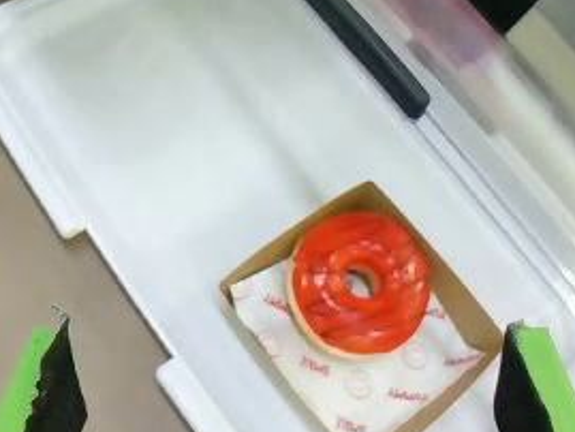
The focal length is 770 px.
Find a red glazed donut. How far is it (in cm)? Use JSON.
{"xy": [368, 247], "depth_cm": 47.9}
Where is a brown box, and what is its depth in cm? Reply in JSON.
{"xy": [473, 321], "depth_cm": 48.4}
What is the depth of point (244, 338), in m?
0.470
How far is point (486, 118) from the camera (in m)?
0.360
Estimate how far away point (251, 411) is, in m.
0.447
